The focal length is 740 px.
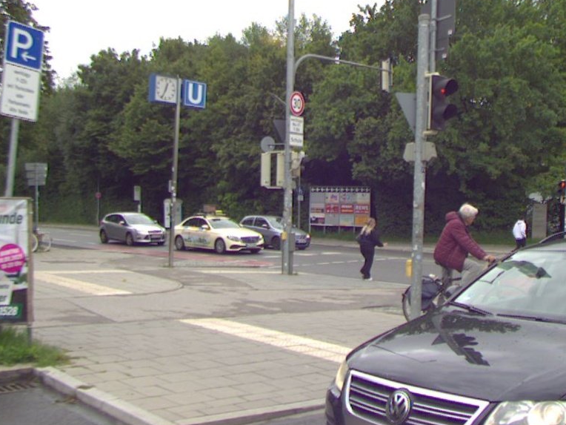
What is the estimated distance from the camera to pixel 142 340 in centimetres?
845

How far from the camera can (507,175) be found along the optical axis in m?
36.2

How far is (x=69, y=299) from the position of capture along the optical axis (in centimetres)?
1167

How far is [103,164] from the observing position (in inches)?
2338

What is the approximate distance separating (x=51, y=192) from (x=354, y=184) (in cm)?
4103

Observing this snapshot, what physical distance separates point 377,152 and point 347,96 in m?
3.33

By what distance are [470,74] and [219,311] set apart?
92.1 ft

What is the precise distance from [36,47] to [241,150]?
38185 millimetres

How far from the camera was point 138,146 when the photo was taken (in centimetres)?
5537

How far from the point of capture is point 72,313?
10.3 metres

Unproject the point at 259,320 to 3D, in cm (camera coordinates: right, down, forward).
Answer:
(-33, 148, 1050)

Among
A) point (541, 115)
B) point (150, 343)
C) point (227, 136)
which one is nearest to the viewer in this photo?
point (150, 343)

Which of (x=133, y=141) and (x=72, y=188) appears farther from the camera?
(x=72, y=188)

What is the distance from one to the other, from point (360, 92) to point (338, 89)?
189 cm

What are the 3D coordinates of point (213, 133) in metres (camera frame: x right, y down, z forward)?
(-4.56, -4.99, 49.00)

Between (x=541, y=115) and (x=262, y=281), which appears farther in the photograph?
(x=541, y=115)

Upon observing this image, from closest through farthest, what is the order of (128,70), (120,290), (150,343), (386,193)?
(150,343) → (120,290) → (386,193) → (128,70)

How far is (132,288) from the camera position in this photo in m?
13.5

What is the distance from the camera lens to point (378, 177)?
122 ft

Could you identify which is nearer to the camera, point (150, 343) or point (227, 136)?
point (150, 343)

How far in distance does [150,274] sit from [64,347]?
8.59 metres

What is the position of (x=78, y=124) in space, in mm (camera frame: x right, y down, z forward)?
(-17129, -7089, 62317)

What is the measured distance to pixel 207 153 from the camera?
5376 centimetres
